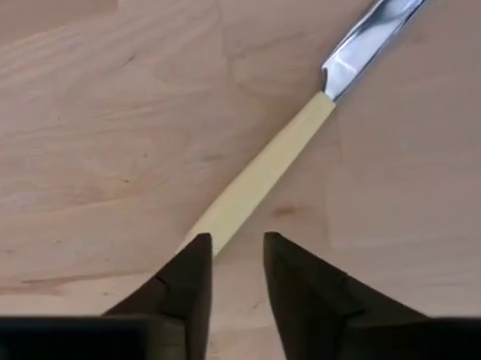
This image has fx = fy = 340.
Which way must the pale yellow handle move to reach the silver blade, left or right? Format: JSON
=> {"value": "right"}
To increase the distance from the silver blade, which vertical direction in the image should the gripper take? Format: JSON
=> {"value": "down"}
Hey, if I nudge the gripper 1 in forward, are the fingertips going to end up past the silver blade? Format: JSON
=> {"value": false}
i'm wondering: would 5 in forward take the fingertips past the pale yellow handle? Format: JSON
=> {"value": true}
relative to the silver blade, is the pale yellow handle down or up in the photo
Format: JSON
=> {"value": "down"}
